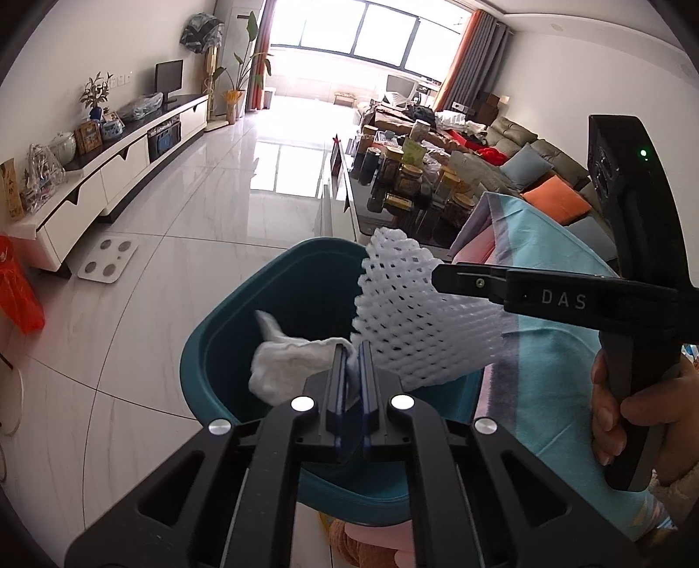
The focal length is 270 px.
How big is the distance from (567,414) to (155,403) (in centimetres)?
89.4

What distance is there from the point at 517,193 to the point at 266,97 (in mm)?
3091

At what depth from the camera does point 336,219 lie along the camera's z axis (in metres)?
1.33

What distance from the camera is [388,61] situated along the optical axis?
10.736 ft

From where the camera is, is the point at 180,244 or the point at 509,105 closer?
the point at 180,244

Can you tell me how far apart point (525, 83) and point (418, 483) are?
366.6 cm

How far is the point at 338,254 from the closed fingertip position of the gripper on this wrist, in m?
0.14

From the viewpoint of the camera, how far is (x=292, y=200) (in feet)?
4.86

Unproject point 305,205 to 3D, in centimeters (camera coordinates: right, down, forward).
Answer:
(-27.1, -43.7, 147.7)

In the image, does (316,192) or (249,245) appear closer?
(249,245)

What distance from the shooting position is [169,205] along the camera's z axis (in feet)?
3.86

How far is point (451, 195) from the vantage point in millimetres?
899

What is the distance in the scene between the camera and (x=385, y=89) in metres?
2.81

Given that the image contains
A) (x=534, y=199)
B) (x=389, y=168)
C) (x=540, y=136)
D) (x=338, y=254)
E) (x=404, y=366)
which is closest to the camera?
(x=404, y=366)

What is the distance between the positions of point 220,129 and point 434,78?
3.55m

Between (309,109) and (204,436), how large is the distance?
409.1cm

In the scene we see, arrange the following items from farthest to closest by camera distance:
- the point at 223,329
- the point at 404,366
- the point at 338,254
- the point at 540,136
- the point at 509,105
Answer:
1. the point at 509,105
2. the point at 540,136
3. the point at 338,254
4. the point at 223,329
5. the point at 404,366

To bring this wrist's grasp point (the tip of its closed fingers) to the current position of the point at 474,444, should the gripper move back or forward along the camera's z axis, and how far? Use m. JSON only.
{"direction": "back", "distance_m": 0.074}

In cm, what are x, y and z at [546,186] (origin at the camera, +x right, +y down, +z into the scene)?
(143.4, -71.0, 152.9)

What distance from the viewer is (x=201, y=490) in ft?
0.13

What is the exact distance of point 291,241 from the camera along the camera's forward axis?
123.3 centimetres

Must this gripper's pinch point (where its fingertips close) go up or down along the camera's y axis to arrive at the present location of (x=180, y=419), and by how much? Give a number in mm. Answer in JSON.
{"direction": "down", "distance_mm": 354}

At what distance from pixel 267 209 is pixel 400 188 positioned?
762 millimetres

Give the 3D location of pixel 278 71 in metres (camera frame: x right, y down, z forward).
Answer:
(-1.155, -3.274, 3.122)

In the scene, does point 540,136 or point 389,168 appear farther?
point 540,136

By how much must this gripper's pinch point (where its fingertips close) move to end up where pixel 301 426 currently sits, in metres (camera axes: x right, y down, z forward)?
(-0.014, 0.006, -0.063)

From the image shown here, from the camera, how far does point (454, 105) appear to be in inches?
102.65
